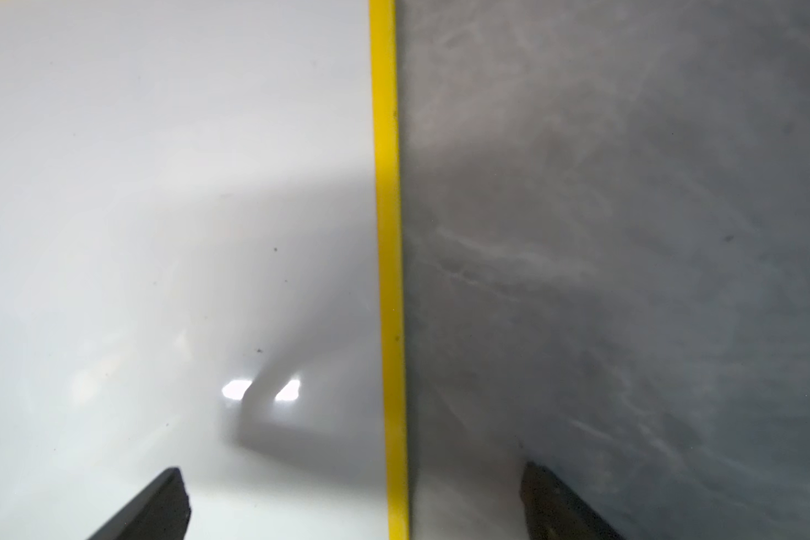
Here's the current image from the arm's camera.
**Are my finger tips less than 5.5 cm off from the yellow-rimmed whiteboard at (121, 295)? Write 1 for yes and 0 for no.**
0

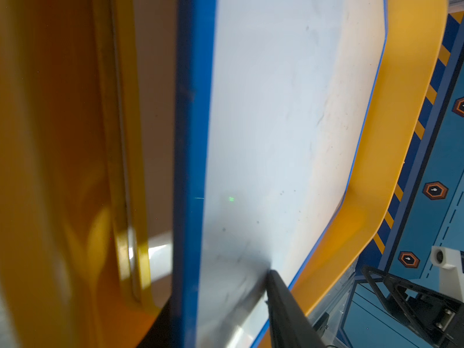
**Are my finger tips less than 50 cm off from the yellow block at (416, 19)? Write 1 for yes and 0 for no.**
1

